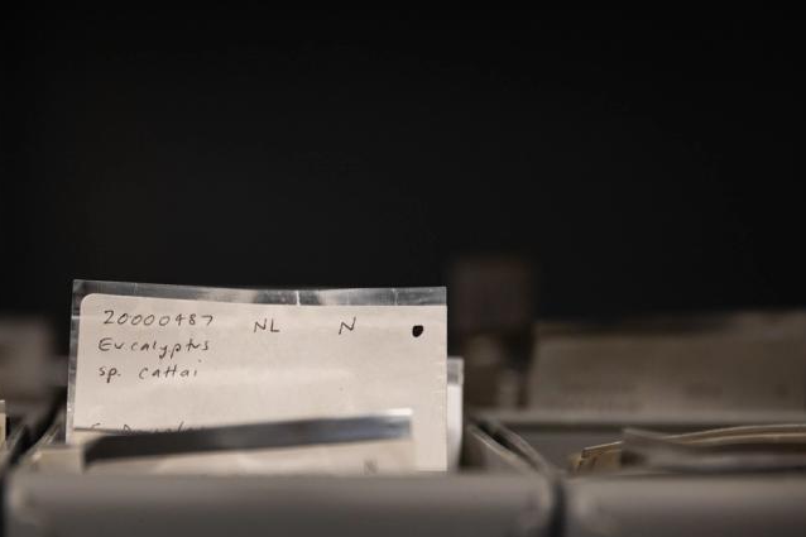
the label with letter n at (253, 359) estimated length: 5 inches
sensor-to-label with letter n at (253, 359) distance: 23 inches
